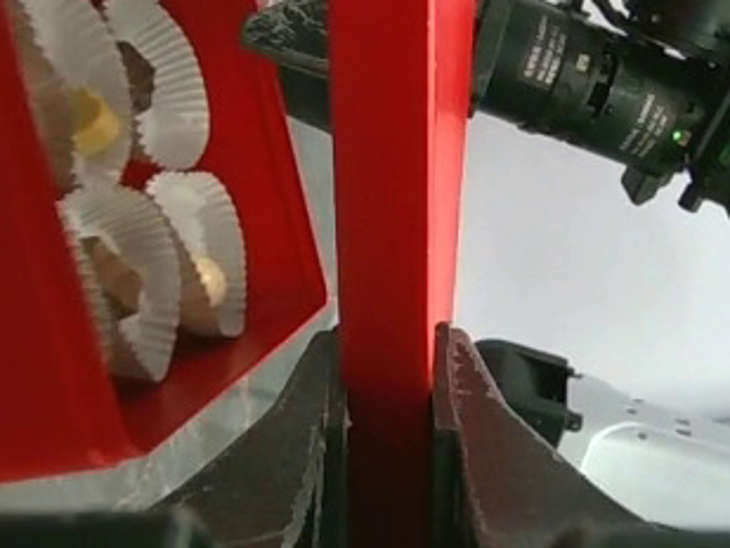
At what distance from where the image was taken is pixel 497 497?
8.1cm

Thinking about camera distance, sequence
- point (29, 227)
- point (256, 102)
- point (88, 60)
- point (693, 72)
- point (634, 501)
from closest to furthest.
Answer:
point (29, 227) < point (88, 60) < point (693, 72) < point (256, 102) < point (634, 501)

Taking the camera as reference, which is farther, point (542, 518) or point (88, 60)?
point (88, 60)

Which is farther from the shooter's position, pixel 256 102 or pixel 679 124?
pixel 256 102

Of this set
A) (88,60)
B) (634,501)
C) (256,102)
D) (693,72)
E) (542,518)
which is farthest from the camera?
(634,501)

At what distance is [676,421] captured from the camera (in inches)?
19.83

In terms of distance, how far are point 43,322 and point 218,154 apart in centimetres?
20.1

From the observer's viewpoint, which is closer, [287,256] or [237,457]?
[237,457]

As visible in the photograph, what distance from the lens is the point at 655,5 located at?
0.392m

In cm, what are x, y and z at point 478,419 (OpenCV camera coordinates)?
(1.3, 1.6, 10.2)

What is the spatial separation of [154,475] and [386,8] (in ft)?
1.115

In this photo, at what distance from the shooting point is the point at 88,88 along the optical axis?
36.2 cm

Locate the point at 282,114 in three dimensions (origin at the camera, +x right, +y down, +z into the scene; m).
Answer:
(-0.040, -0.078, 0.452)

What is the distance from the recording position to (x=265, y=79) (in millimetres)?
445

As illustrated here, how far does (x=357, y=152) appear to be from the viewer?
10.1 cm

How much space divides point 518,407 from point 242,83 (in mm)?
219

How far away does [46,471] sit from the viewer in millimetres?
282

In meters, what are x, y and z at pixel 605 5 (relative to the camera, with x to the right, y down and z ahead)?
(0.111, -0.123, 0.415)

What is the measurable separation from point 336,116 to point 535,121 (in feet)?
1.085

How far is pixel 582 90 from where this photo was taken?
40.3 centimetres

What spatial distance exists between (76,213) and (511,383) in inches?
10.02

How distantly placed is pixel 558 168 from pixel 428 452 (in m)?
0.686

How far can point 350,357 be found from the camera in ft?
0.367
